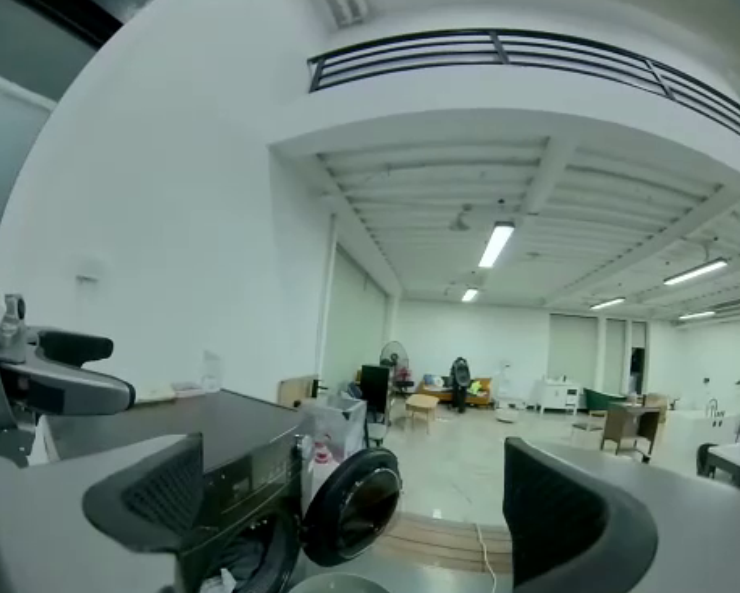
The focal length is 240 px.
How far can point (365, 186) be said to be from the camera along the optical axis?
244.0 cm

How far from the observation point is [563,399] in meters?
4.74

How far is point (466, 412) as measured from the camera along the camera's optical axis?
4.86 metres

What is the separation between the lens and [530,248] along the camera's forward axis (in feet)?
10.34

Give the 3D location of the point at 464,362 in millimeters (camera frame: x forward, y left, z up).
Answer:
(5418, -2239, -1512)

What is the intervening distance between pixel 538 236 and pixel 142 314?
3.83 meters

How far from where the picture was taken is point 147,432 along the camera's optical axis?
265mm

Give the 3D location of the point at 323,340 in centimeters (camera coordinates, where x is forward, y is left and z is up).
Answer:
(240.5, 46.7, -44.1)

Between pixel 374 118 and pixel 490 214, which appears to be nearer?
pixel 374 118

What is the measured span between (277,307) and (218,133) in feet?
3.98

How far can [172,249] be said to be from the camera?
0.92 m

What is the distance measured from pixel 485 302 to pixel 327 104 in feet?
18.28

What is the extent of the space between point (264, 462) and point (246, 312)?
1182 millimetres

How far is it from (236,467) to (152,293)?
0.92 meters

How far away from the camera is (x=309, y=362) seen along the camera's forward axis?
221.4cm

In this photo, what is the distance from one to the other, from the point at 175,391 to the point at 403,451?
9.858 feet

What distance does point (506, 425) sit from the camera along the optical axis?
3962 millimetres

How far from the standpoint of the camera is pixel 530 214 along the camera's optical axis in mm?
2166

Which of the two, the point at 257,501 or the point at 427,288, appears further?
the point at 427,288

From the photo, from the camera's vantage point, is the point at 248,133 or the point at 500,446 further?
the point at 500,446

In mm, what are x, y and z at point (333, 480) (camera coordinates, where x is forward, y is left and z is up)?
(600, 100, -550)

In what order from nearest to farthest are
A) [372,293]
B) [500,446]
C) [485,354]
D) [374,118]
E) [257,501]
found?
1. [257,501]
2. [374,118]
3. [500,446]
4. [372,293]
5. [485,354]

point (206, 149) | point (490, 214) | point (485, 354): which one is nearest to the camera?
point (206, 149)
